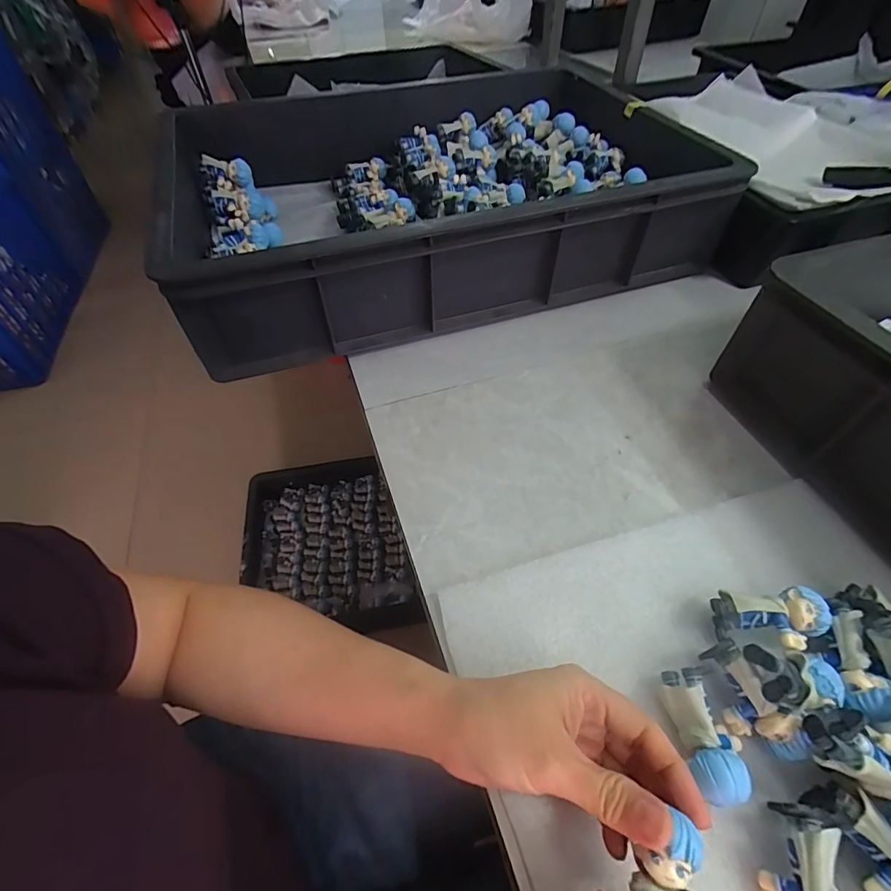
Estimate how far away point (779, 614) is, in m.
0.264
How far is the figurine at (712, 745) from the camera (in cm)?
24.8
